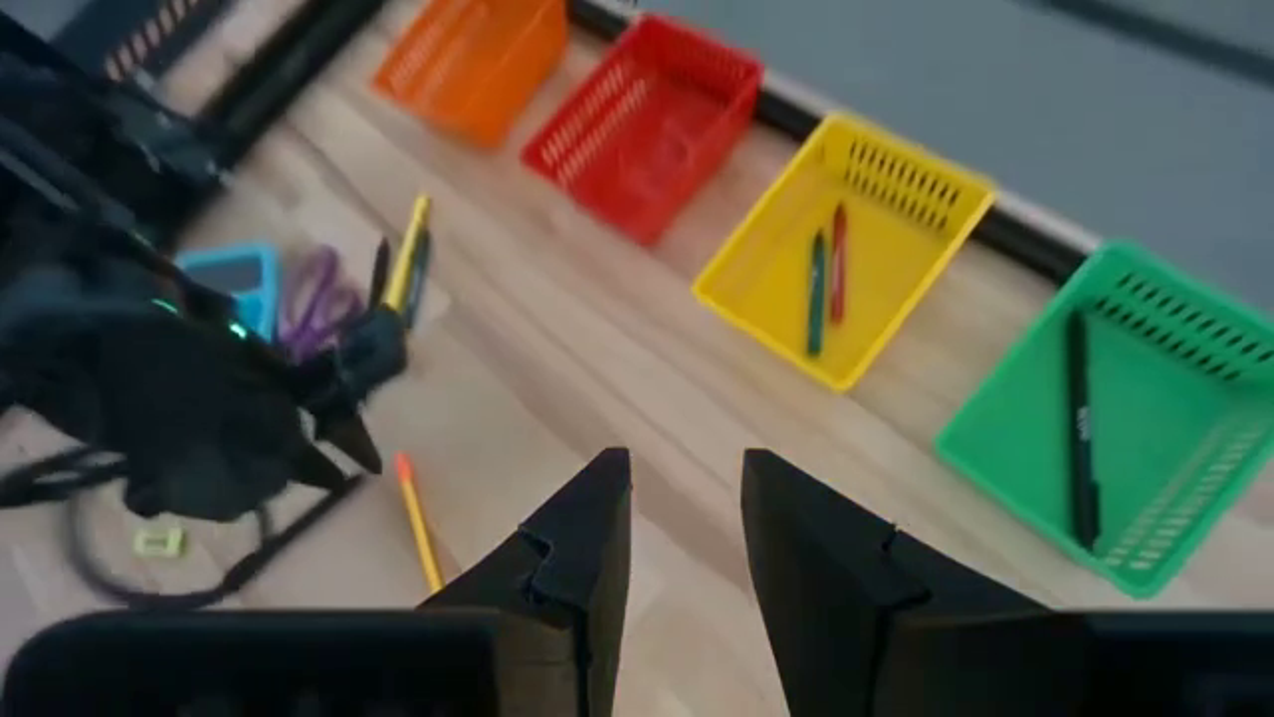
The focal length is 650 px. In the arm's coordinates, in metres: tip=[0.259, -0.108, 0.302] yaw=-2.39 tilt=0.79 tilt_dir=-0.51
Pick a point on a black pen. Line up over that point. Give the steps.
Black pen: pixel (1077, 431)
Where the gripper would land: (800, 579)
Offset right in the image: about 0.162 m
Offset up in the image: about 0.078 m
Image right, in the arm's axes = (cos(yaw), sin(yaw)) = (cos(-2.39), sin(-2.39)) = (-0.731, -0.683)
Image up, in the arm's axes = (-sin(yaw), cos(yaw)) = (0.683, -0.731)
Move = offset right * image right + offset up * image up = 0.162 * (-0.731, -0.683) + 0.078 * (0.683, -0.731) = (-0.065, -0.168) m
Goal = tip + move = (0.259, -0.108) + (-0.065, -0.168) = (0.194, -0.276) m
Length of the move = sqrt((-0.065)^2 + (-0.168)^2) = 0.180 m
Already lined up (within 0.02 m)? 0.180 >= 0.02, so no
